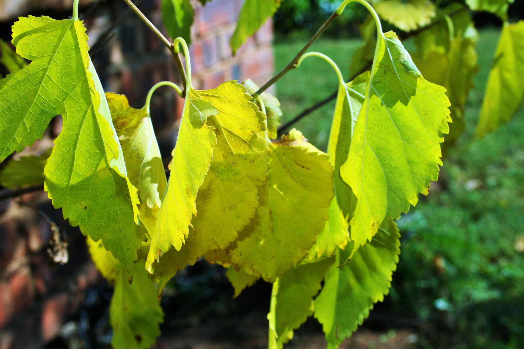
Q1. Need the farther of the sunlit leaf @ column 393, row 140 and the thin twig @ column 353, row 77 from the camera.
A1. thin twig

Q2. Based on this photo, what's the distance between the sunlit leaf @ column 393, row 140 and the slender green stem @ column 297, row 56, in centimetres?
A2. 5.9

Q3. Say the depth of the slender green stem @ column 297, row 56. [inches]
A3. 13.0

